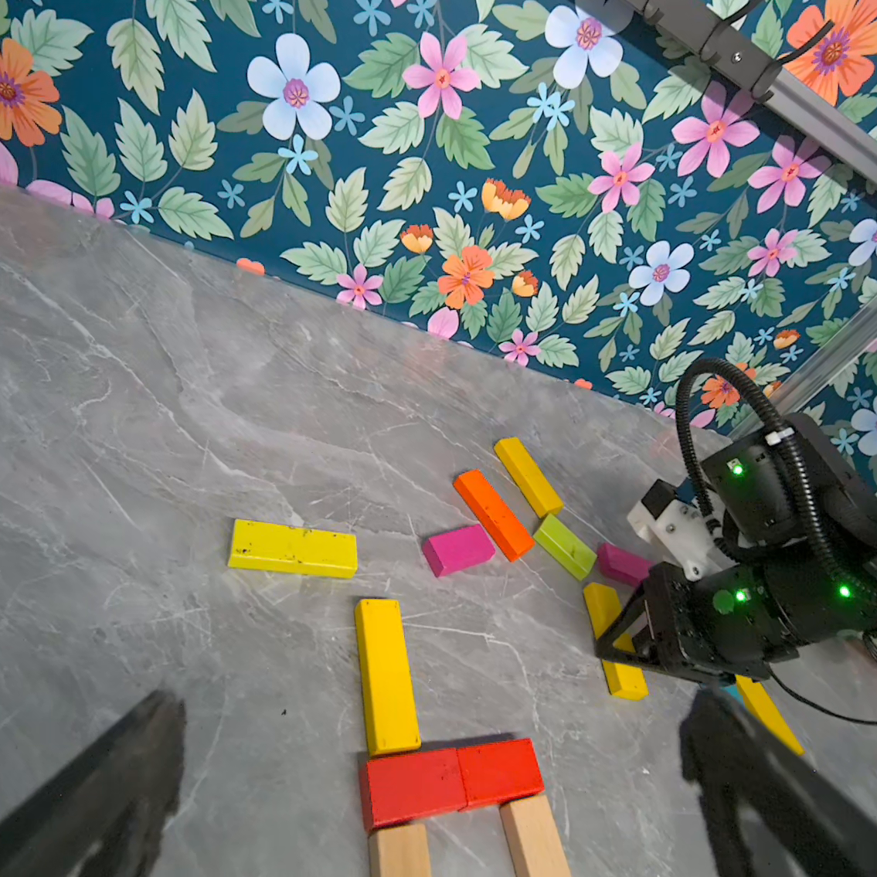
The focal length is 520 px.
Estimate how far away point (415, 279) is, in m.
0.656
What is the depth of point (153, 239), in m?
0.555
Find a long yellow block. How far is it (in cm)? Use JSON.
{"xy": [509, 447], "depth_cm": 56.0}
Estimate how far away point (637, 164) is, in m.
0.597
